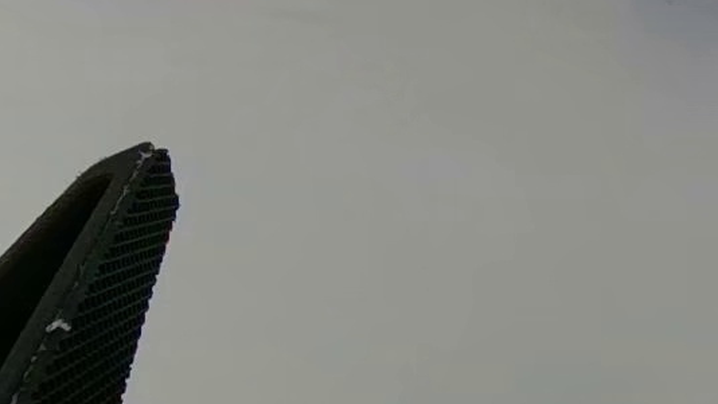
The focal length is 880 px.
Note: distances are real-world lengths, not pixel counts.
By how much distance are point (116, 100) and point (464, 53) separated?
159 mm

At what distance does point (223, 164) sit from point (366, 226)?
6.4 centimetres

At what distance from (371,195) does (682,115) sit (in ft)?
0.510

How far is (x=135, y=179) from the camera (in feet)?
0.383

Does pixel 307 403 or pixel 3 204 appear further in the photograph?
pixel 3 204

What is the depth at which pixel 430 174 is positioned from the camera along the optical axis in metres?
0.342

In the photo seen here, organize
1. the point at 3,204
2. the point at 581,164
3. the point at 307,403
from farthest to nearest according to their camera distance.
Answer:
the point at 581,164
the point at 3,204
the point at 307,403

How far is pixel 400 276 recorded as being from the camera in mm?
297

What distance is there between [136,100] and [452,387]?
189 millimetres

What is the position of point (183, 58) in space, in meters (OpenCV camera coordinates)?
(-0.077, -0.064, 0.398)

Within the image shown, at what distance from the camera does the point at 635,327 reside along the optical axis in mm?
284

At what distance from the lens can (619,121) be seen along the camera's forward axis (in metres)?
0.378

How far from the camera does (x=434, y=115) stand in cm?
37.4

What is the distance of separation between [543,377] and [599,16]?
0.816 ft

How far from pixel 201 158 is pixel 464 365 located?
136 millimetres

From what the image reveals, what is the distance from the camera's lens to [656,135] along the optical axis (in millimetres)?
370

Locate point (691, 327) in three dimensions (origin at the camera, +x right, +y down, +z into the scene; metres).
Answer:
(0.112, 0.042, 0.285)

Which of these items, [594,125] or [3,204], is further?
[594,125]

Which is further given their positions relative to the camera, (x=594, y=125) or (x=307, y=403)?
(x=594, y=125)

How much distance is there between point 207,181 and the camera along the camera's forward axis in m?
0.333

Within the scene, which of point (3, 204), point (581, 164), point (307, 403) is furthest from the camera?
point (581, 164)

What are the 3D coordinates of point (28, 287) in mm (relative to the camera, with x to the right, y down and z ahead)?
(-36, 9, 100)

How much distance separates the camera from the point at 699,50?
431 millimetres
